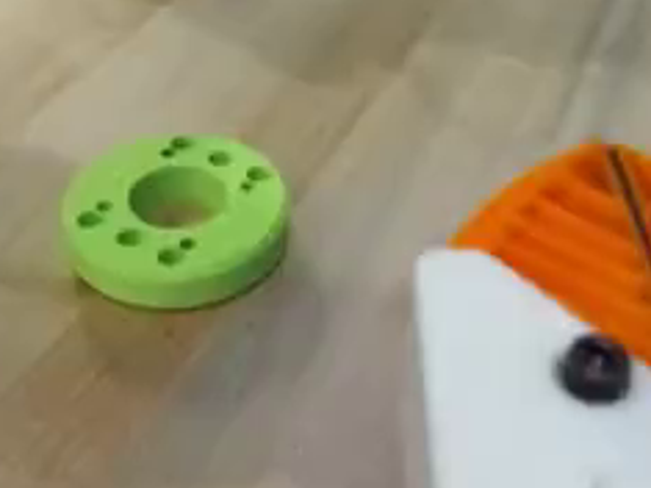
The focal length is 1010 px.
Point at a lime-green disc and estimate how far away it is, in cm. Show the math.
Location: (173, 217)
Edge pixels: (62, 223), (286, 223)
Apparent size = 286 - 62 = 224 px
True size ≈ 8.5 cm
Distance = focal length · true size / apparent size = 1010 · 8.5 / 224 = 38.3 cm
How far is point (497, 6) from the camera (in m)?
0.58
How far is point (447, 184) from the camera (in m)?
0.45
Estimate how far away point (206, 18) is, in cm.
55.2
